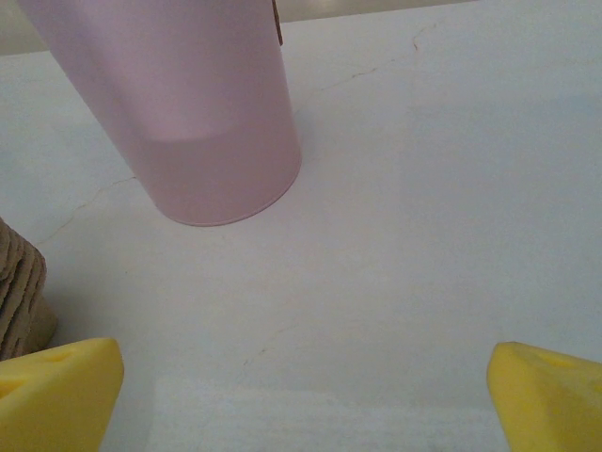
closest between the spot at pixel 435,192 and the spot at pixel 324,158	the spot at pixel 435,192
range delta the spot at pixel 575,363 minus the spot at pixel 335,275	-110mm
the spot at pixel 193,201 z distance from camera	206mm
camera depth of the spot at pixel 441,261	183mm
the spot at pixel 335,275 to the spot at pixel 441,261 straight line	53mm
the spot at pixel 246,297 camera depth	187mm
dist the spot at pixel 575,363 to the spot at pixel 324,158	186mm
